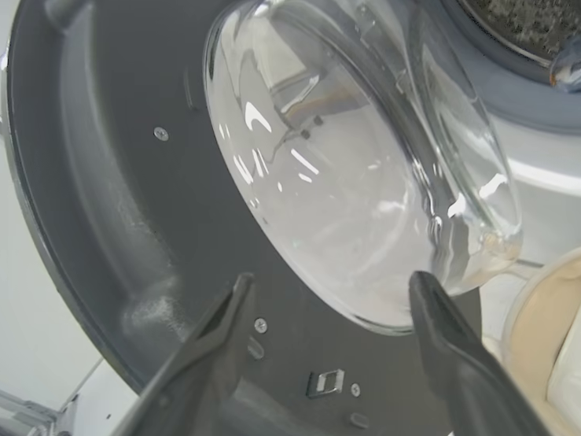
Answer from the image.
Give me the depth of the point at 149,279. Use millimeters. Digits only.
190
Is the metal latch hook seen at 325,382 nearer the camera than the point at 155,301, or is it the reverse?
point at 155,301
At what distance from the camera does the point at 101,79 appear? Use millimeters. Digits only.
195
